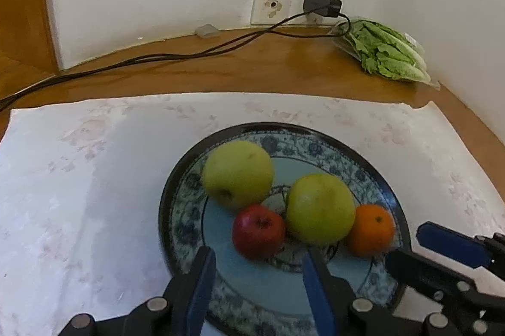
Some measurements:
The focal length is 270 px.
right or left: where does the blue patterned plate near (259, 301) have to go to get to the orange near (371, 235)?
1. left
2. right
2. right
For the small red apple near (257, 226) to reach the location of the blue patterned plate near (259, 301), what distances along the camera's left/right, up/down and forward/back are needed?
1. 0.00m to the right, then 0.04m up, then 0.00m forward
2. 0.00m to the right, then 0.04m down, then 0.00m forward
2. 0.00m to the right, then 0.04m down, then 0.00m forward
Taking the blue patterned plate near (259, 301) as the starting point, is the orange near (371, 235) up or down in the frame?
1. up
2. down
1. up
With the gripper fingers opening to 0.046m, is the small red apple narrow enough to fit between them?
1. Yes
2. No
1. Yes
